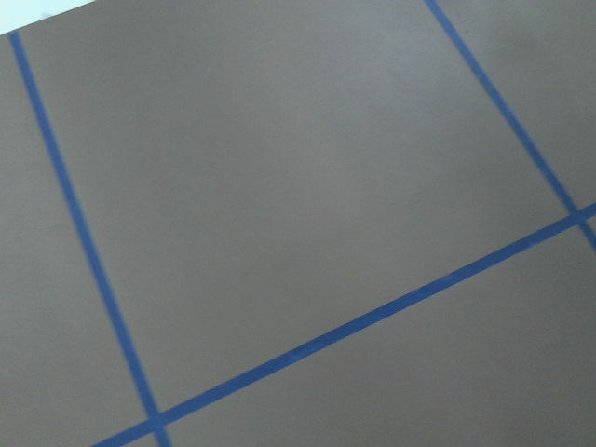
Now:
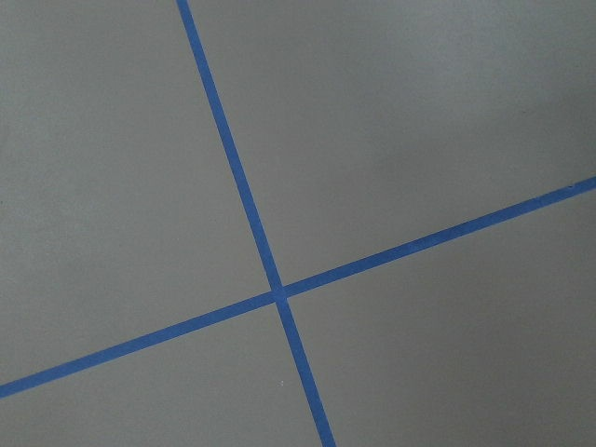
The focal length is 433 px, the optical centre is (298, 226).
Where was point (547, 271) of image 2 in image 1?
[495, 344]
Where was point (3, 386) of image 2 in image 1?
out of view
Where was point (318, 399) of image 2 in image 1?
out of view
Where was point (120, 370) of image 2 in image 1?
out of view
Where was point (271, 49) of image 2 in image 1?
[207, 143]
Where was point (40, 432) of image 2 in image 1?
out of view
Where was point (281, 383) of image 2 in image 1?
out of view
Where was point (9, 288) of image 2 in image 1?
out of view
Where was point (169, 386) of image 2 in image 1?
out of view
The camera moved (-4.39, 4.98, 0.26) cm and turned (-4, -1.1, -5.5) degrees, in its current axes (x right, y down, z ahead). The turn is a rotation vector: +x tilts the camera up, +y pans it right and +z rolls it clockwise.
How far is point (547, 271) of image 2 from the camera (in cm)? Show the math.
Match in image 1: (495, 344)
Lens distortion: small
With the camera's turn undone = (495, 344) rotated by (4, 1.1, 5.5) degrees = (491, 331)
Shift in y = 331 - 271 = 60 px
Pixels from centre = 331 - 226 = 105 px
Depth = (focal length · move down - pixels from centre · move ahead) / shift = (433 · 4.98 - 105 · 0.26) / 60 = (2156.34 - 27.3) / 60 = 2129.04 / 60 = 35.5 cm
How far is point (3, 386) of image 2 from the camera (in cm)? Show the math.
Match in image 1: out of view, so can't triangulate
Depth ≈ 35.5 cm
